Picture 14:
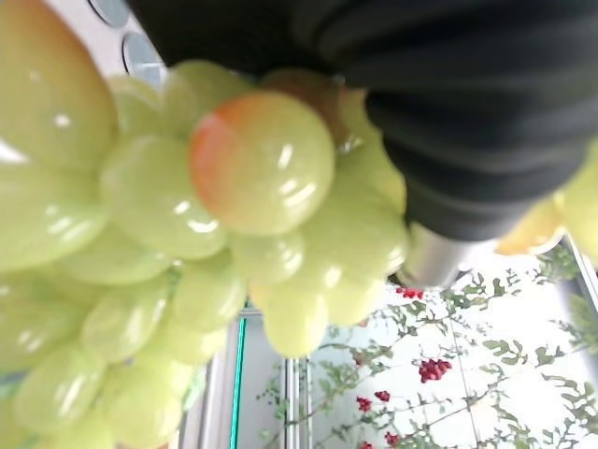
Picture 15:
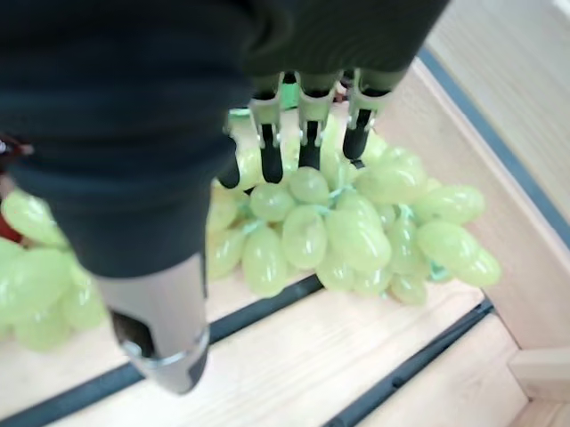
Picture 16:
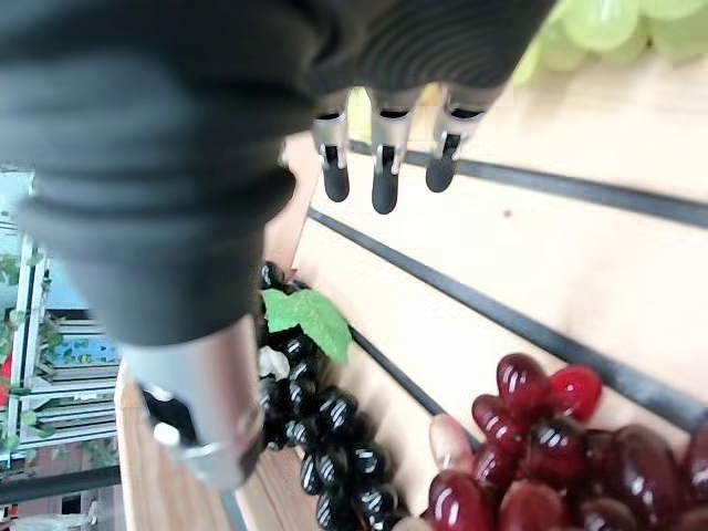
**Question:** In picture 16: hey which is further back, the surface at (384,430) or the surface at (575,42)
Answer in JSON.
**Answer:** {"estimate": "surface at (384,430)"}

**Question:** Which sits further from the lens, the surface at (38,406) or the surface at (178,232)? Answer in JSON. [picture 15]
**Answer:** {"estimate": "surface at (38,406)"}

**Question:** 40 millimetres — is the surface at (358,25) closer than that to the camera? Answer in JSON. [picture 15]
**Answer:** {"estimate": false}

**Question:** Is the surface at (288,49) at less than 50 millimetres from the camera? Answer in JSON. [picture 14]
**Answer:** {"estimate": false}

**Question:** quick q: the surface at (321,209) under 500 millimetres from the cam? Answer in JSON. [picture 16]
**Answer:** {"estimate": true}

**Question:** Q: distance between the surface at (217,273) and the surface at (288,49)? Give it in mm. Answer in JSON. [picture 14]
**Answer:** {"estimate_mm": 61}

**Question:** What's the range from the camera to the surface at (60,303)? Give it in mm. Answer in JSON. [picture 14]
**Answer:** {"estimate_mm": 84}

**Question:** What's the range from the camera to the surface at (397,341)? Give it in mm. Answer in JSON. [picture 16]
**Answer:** {"estimate_mm": 245}

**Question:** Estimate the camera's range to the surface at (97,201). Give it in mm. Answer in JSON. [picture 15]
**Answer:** {"estimate_mm": 45}

